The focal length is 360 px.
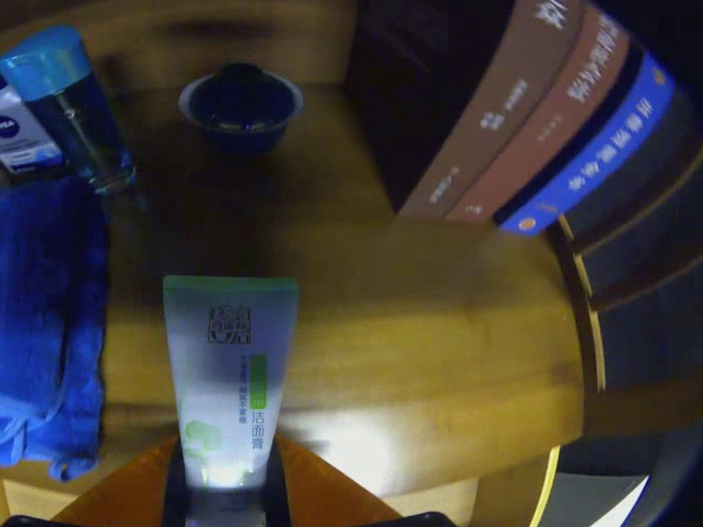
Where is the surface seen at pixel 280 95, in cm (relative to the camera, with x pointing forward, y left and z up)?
(19.9, 3.5, 12.1)

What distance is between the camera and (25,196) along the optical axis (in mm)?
120

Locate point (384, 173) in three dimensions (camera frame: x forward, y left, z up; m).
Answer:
(0.236, -0.025, 0.069)

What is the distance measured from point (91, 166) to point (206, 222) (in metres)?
0.081

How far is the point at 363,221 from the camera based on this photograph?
0.223 m

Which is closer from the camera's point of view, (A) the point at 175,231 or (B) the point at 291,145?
(A) the point at 175,231

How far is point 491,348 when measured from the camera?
0.680 ft

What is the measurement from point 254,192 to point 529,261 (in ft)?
0.661

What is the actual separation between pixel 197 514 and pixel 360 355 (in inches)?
4.74

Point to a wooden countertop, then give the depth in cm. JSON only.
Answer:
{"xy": [395, 328], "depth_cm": 19.7}

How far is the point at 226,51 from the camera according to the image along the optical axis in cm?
22.4

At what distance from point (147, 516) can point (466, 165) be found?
0.210 meters

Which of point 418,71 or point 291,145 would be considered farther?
point 291,145

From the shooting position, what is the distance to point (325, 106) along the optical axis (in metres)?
0.266

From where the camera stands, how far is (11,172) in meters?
0.167

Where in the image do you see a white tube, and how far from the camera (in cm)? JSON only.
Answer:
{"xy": [231, 384], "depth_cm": 9.2}

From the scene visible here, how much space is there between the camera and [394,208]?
0.756ft

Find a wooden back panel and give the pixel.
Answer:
(177, 11)

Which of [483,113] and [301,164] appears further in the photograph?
[301,164]

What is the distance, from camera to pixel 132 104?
0.231 m
